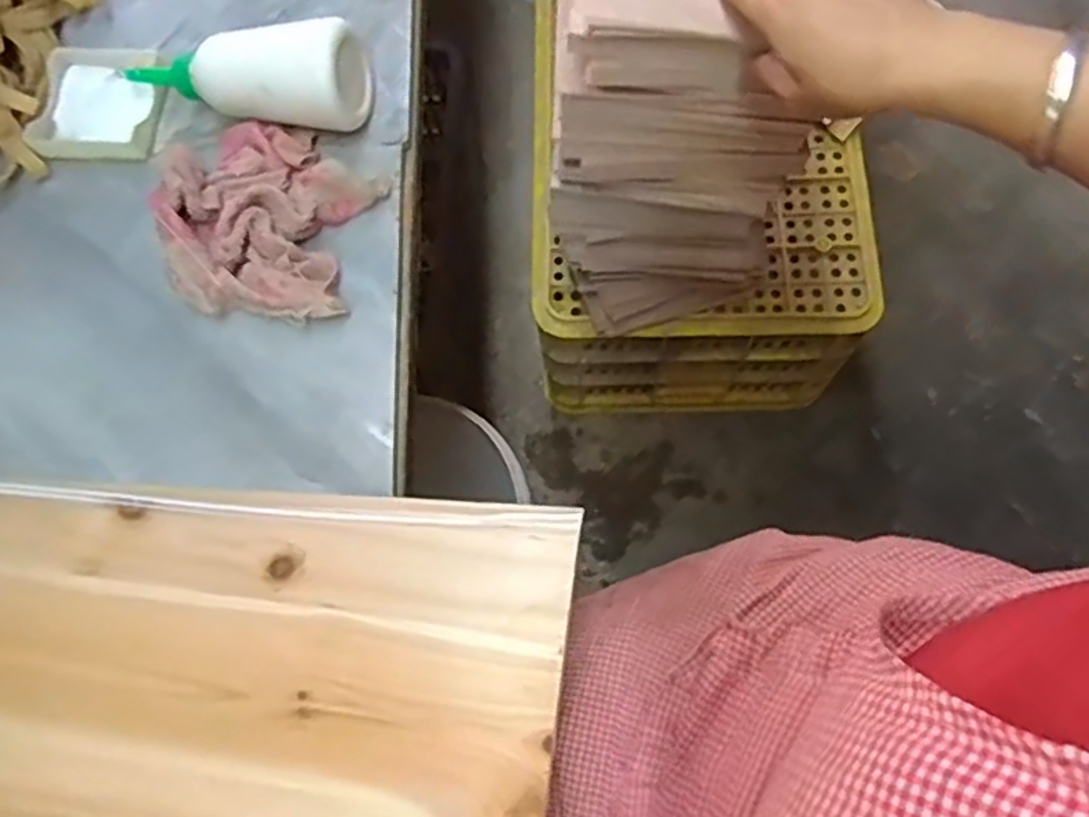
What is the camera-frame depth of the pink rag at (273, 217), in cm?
47.8
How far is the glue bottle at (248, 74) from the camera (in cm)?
49.7
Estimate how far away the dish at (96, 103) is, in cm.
51.4
